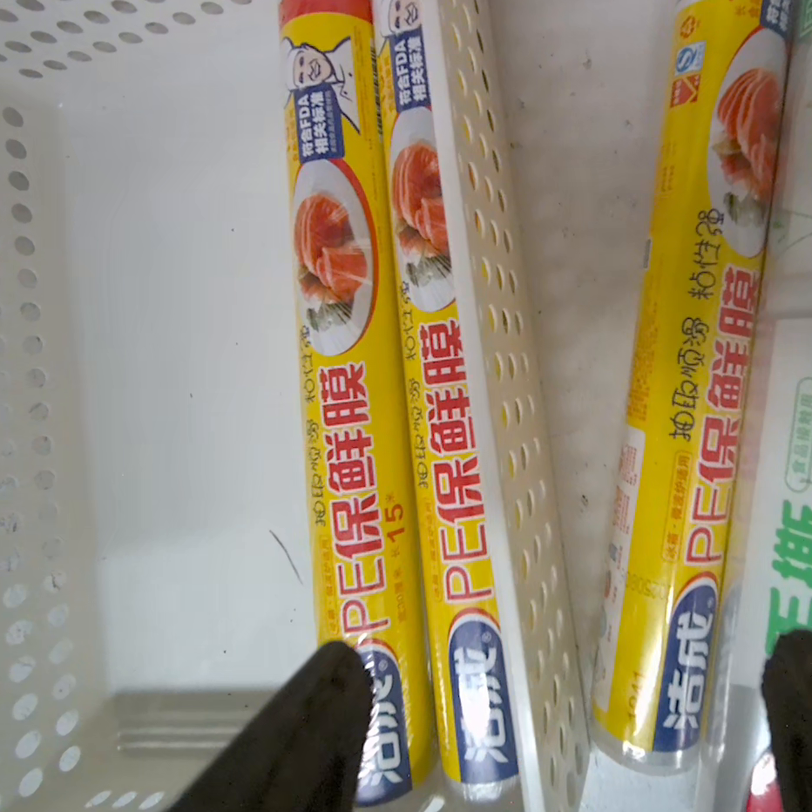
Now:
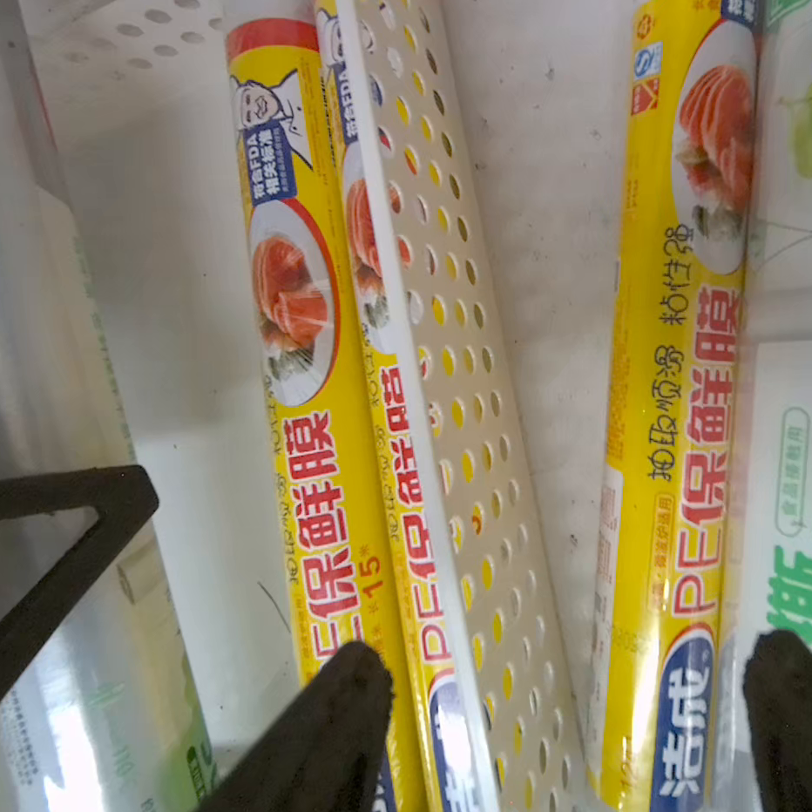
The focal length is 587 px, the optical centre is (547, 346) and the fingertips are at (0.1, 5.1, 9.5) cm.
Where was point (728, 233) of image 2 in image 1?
[754, 220]
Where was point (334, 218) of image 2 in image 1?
[377, 181]
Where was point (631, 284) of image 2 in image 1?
[663, 260]
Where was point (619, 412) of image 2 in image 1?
[645, 377]
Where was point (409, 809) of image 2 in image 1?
[419, 742]
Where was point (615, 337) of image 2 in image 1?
[643, 309]
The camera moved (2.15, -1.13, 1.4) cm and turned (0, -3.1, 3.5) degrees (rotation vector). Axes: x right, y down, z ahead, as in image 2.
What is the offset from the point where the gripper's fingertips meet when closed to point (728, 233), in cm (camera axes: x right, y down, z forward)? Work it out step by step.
Same point in image 1: (754, 220)
Lens distortion: small
Corrected for the turn = (754, 220) rotated by (0, 3.1, -3.5) degrees = (782, 204)
Parallax in x = 782 − 728 = 54 px
Pixels from centre = 782 − 547 = 235 px
Depth = (focal length × move right − pixels from centre × move ahead) ÷ parallax = (587 × 2.15 − 235 × 1.4) ÷ 54 = (1262.05 − 329) ÷ 54 = 933.05 ÷ 54 = 17.3 cm
Right of the camera ≈ 5.3 cm
Down from the camera ≈ -3.1 cm
Offset = (right, down, depth) − fingertips = (5.3, -3.1, 17.3) − (0.1, 5.1, 9.5) = (5.2, -8.2, 7.8) cm
If I closed now, would that point be between the fingertips? no
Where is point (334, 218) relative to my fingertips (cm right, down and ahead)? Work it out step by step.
Same point in image 1: (377, 181)
Lens distortion: small
Corrected for the turn = (377, 181) rotated by (0, 3.1, -3.5) degrees = (401, 193)
Parallax in x = 401 − 334 = 67 px
Pixels from centre = 401 − 547 = -146 px
Depth = (focal length × move right − pixels from centre × move ahead) ÷ parallax = (587 × 2.15 − (-146) × 1.4) ÷ 67 = (1262.05 − (-204.4)) ÷ 67 = 1466.45 ÷ 67 = 21.9 cm
Right of the camera ≈ -7.9 cm
Down from the camera ≈ -4.4 cm
Offset = (right, down, depth) − fingertips = (-7.9, -4.4, 21.9) − (0.1, 5.1, 9.5) = (-8.0, -9.5, 12.4) cm
If I closed now, would that point be between the fingertips? no
